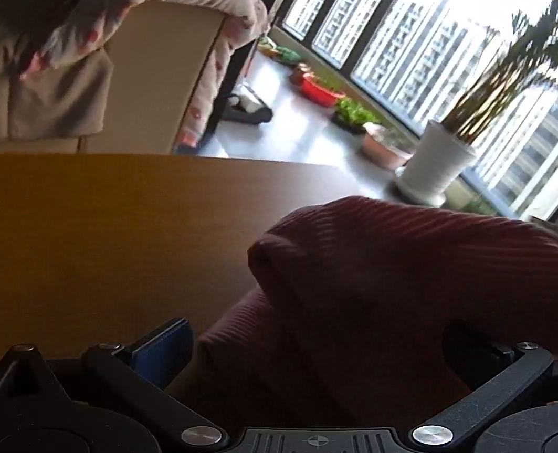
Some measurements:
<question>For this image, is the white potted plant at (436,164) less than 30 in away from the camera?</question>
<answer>Nope.</answer>
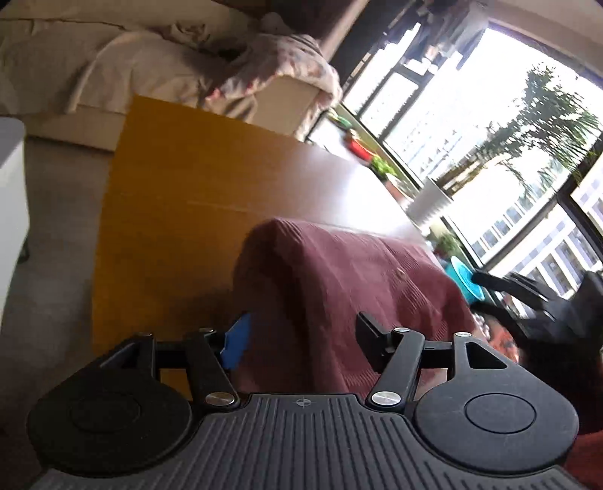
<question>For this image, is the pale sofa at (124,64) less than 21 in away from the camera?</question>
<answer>Nope.</answer>
